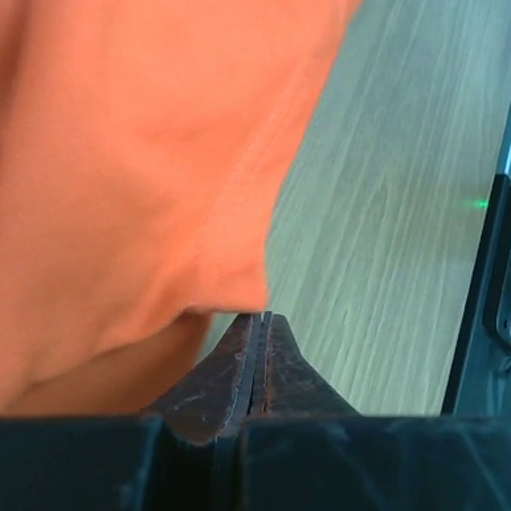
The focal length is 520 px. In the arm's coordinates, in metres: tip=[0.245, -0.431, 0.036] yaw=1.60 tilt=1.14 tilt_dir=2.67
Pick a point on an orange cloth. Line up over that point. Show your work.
Orange cloth: pixel (84, 111)
Where the gripper would land: (215, 318)
Gap right in the picture: about -0.057 m
Gap up in the picture: about 0.048 m
Picture right, in the arm's axes = (cos(yaw), sin(yaw)) = (cos(1.60), sin(1.60)) = (-0.029, 1.000)
Picture up, in the arm's axes = (-sin(yaw), cos(yaw)) = (-1.000, -0.029)
Move = gap right * picture right + gap up * picture up = -0.057 * (-0.029, 1.000) + 0.048 * (-1.000, -0.029) = (-0.046, -0.058) m
Target = tip + move = (0.245, -0.431) + (-0.046, -0.058) = (0.199, -0.489) m
Length of the move = sqrt((-0.046)^2 + (-0.058)^2) = 0.074 m
Lined up to begin with (within 0.02 m)? 0.074 >= 0.02, so no
